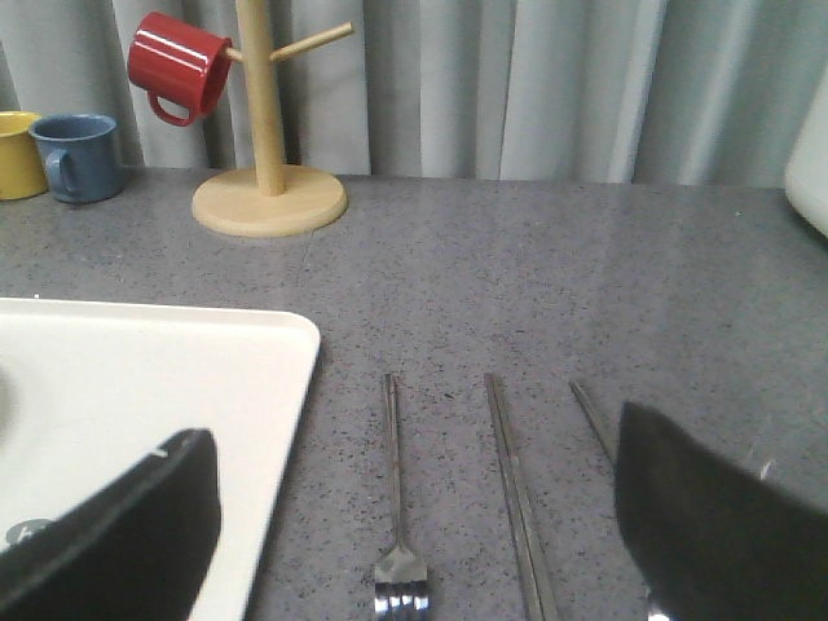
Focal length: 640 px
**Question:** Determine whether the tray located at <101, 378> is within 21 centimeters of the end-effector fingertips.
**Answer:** nope

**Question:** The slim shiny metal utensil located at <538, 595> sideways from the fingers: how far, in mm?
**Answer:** right: 55 millimeters

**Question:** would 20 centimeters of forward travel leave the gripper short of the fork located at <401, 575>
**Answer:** nope

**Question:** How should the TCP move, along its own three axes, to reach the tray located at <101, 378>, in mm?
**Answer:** left: 199 millimeters / down: 120 millimeters / forward: 261 millimeters

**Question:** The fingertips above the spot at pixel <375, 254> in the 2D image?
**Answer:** nope

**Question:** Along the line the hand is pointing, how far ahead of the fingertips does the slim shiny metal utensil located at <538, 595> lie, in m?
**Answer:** 0.129 meters

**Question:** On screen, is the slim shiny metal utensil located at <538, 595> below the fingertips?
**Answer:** yep

